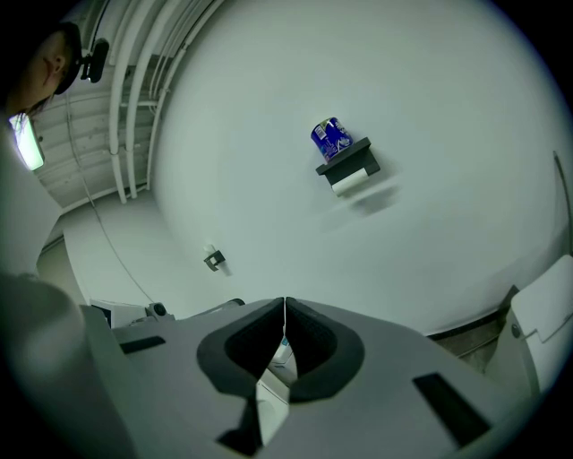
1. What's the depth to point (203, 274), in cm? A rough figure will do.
154
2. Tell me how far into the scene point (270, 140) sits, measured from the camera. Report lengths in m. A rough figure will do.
0.49
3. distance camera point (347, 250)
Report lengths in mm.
514
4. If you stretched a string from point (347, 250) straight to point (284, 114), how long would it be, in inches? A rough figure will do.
23
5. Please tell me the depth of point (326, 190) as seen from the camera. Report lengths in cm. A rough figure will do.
47
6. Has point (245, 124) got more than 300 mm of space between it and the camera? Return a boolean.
true
